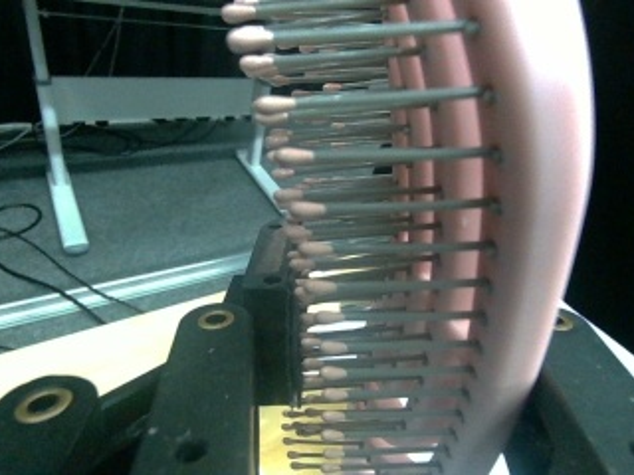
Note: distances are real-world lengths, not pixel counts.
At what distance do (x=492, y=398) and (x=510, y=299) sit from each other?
0.018 m

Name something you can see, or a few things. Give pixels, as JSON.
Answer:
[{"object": "bristles", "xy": [365, 258]}]

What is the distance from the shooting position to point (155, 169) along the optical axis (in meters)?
1.734

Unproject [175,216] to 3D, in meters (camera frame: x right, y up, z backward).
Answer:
(-0.500, 0.074, -1.524)

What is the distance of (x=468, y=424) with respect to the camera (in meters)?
0.070

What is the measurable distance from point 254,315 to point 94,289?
127.4cm

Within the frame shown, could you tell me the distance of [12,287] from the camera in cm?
114.0

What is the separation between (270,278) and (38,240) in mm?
1464

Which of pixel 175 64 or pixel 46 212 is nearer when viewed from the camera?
pixel 46 212

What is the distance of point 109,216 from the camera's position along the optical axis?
56.99 inches

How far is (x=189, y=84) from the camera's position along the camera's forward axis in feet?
5.089

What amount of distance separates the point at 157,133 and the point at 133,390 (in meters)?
2.082

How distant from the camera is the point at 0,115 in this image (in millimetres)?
1490

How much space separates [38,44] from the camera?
121.6cm

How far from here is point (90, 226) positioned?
4.551ft

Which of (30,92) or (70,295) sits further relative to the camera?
(30,92)

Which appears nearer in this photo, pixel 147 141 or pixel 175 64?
pixel 175 64

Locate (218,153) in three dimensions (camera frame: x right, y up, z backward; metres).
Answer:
(-0.438, 0.377, -1.929)
